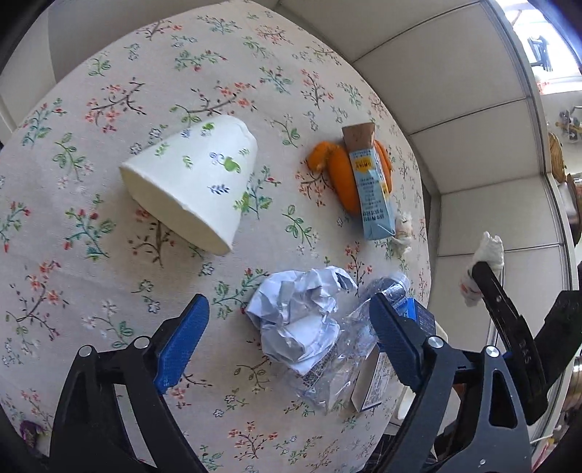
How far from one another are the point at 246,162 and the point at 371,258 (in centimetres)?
19.0

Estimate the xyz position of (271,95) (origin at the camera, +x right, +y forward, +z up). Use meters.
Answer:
(-0.019, 0.191, 0.141)

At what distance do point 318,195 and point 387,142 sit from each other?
18.5cm

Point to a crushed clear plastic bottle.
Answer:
(364, 328)

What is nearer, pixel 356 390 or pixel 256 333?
pixel 256 333

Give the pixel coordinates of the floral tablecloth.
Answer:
(73,291)

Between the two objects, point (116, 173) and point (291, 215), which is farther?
point (291, 215)

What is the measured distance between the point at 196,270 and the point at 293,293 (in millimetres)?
72

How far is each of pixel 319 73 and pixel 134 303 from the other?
1.019 ft

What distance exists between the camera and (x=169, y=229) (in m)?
0.137

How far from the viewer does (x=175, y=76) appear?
0.454ft

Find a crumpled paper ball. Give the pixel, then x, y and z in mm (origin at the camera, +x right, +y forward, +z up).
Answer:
(298, 320), at (5, 129, -50)

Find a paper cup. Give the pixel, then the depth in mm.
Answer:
(193,182), 110 mm

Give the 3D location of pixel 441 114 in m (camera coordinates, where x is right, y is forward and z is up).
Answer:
(0.605, 0.652, 0.500)

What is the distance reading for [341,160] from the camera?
0.681 ft

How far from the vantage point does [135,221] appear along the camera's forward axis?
0.402 feet

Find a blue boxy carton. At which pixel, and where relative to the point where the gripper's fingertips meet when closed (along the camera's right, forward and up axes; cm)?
[373, 189], offset (7.9, 7.1, 8.1)

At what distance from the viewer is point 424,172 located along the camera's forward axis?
3.145 feet

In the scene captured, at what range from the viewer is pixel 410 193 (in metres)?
0.348

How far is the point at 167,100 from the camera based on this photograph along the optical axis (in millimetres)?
137

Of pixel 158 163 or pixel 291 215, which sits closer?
pixel 158 163

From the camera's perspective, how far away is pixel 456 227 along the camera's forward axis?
837mm
